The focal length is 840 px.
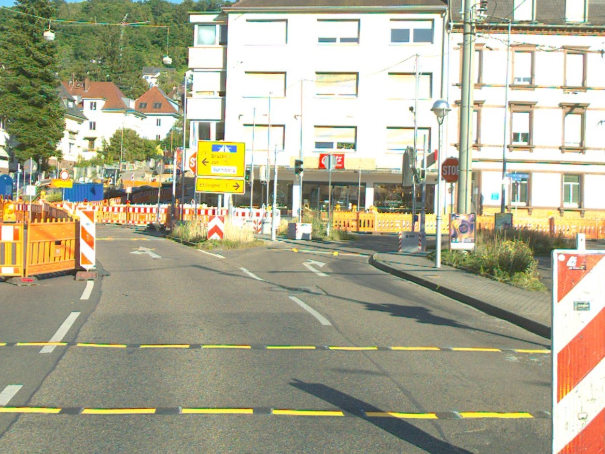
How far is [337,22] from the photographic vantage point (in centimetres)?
4897

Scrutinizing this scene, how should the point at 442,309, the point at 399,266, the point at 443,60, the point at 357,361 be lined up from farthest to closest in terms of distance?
the point at 443,60 > the point at 399,266 > the point at 442,309 > the point at 357,361

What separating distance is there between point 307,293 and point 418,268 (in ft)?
17.8

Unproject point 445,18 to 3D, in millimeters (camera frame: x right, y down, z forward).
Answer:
(8143, -11309, 48009)

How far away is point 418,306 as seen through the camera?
1277 cm

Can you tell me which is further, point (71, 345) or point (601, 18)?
point (601, 18)

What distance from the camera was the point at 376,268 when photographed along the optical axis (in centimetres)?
2049

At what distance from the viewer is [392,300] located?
13476 mm

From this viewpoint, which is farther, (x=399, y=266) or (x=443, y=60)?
(x=443, y=60)

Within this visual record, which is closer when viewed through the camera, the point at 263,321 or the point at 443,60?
the point at 263,321

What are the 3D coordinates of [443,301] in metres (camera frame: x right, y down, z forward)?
(2.25, 1.14, 13.62)

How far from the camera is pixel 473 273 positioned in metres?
18.0

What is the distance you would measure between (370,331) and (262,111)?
39.9 m

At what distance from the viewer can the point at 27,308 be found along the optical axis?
450 inches

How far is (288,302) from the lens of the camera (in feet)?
42.1

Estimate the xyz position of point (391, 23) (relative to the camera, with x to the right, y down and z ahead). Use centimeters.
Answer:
(512, -1125, 4863)

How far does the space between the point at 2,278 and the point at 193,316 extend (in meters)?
6.19

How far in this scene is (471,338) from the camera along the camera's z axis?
989cm

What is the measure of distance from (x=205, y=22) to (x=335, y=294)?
3890cm

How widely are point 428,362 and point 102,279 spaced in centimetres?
924

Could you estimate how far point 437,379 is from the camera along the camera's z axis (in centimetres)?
751

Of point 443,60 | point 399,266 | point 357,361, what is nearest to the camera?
point 357,361

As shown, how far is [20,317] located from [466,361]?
572cm
